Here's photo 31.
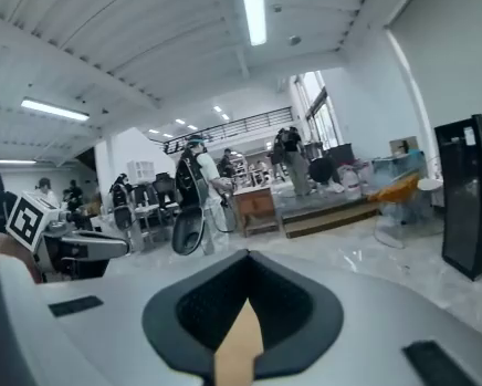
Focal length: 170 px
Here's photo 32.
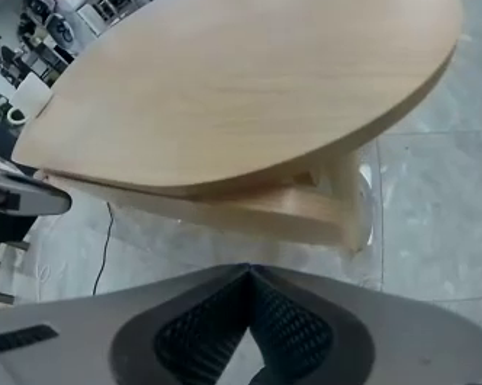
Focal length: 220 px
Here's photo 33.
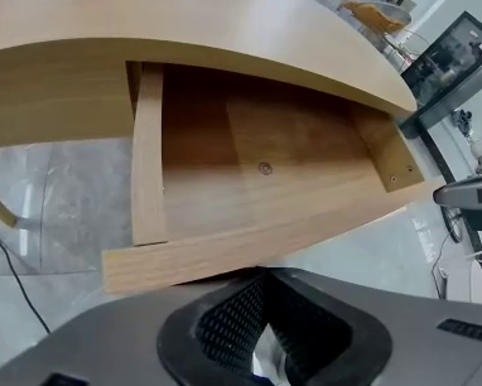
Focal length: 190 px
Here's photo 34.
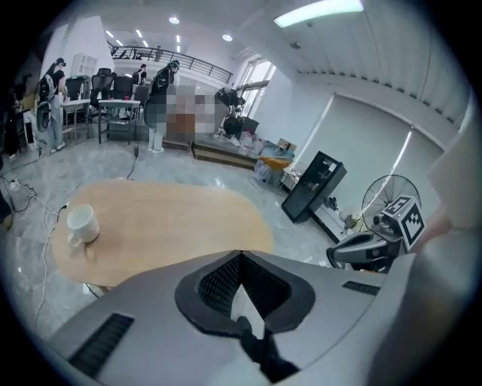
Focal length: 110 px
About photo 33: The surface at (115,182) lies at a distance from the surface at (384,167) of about 0.7 m.
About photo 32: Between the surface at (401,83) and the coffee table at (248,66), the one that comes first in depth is the surface at (401,83).
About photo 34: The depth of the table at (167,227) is 0.4 m.
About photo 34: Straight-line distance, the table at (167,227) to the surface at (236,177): 1.9 m.
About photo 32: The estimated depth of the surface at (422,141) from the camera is 0.5 m.
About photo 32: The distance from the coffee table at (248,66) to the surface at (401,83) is 0.1 m.
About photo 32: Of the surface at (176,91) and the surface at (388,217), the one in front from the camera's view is the surface at (176,91).
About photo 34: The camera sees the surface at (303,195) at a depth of 1.6 m.
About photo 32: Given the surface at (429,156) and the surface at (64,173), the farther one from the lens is the surface at (429,156).
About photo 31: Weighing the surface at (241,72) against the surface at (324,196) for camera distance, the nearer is the surface at (241,72).
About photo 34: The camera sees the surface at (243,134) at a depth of 3.1 m.
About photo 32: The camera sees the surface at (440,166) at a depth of 0.4 m.
